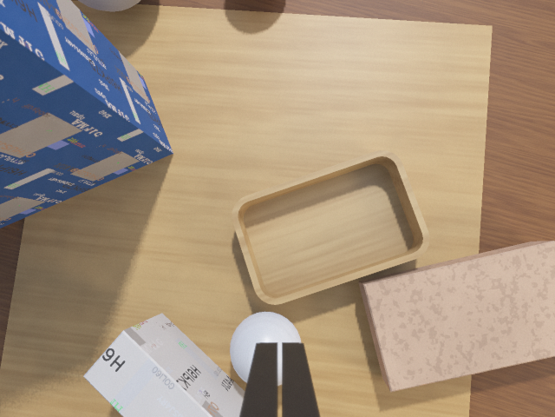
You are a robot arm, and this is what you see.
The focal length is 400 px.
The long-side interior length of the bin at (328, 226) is 10 centimeters.
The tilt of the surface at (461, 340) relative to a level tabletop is 0°.
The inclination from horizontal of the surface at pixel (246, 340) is 37°.
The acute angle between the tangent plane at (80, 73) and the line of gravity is 0°.
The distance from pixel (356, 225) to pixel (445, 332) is 8 centimeters.
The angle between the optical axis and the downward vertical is 7°.
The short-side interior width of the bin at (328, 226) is 6 centimeters.
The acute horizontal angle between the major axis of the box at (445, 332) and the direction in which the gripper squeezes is 13°.
